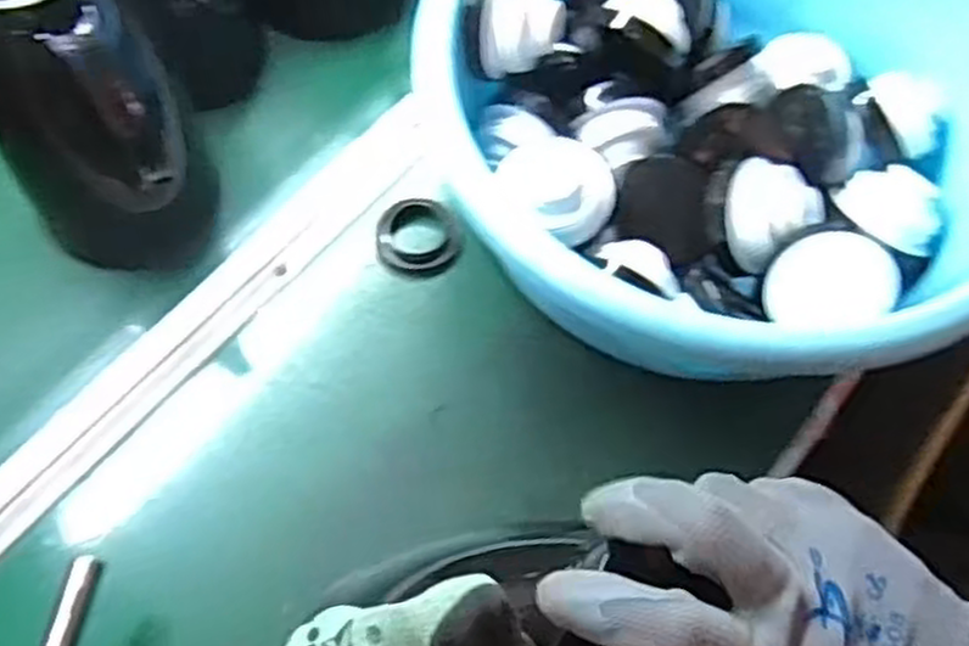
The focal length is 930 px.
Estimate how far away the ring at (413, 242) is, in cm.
63.5
